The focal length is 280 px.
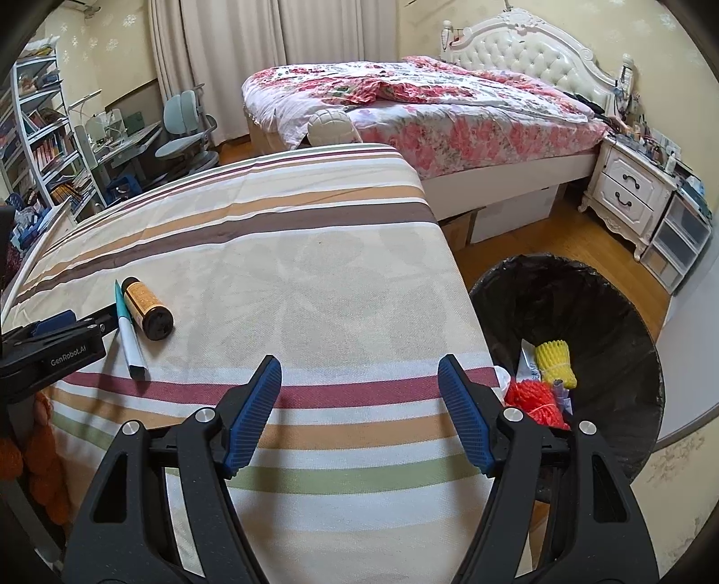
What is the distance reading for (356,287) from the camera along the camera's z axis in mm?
169

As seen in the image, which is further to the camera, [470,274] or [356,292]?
[470,274]

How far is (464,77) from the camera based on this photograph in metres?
1.137

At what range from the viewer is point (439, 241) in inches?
7.76

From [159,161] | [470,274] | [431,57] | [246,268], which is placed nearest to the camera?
[246,268]

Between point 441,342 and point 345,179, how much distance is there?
0.194 meters

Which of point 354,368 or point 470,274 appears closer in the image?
point 354,368

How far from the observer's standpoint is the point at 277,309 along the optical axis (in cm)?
15.9

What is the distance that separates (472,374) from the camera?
12.9 cm

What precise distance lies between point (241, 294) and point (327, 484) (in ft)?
0.408

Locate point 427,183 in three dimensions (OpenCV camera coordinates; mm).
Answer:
(190, -300, 729)

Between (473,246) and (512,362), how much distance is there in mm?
912

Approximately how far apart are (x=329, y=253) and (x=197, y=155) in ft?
8.712

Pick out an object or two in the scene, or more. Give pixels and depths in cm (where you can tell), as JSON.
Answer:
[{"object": "bottle", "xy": [146, 308], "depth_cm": 13.6}, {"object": "floral bed", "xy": [449, 112], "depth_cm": 59.1}, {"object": "red net", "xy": [534, 402]}, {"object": "yellow foam net", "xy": [555, 364]}, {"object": "black bag", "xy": [584, 292], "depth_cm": 26.6}, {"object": "white nightstand", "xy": [629, 192]}]

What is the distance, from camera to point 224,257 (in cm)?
19.4

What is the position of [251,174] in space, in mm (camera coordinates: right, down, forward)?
(-131, -139, 295)

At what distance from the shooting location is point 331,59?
2.090 m

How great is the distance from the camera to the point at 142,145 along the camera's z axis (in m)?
1.321
